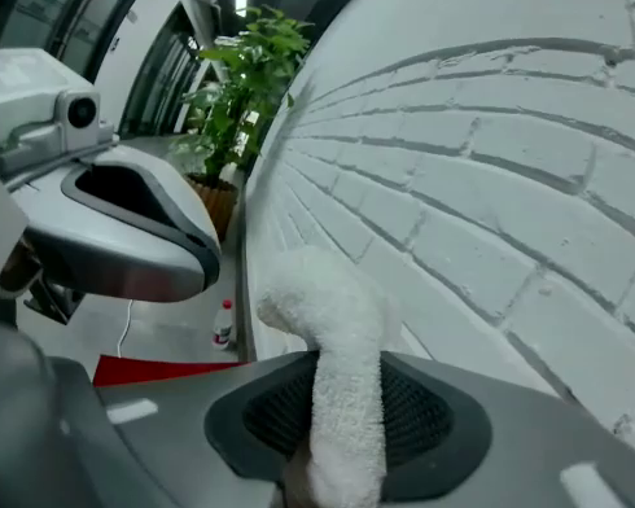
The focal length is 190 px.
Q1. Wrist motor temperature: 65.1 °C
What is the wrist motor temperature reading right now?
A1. 65.1 °C

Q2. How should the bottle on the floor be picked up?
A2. Grip it gently around its body, keeping it upright.

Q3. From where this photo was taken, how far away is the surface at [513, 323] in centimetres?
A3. approximately 9.8 centimeters

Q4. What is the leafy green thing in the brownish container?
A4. It is a potted plant.

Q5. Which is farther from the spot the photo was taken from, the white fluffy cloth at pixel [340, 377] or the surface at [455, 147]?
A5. the surface at [455, 147]

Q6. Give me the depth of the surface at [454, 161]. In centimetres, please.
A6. approximately 16.9 centimeters

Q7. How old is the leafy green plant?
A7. Can't tell from a photo.

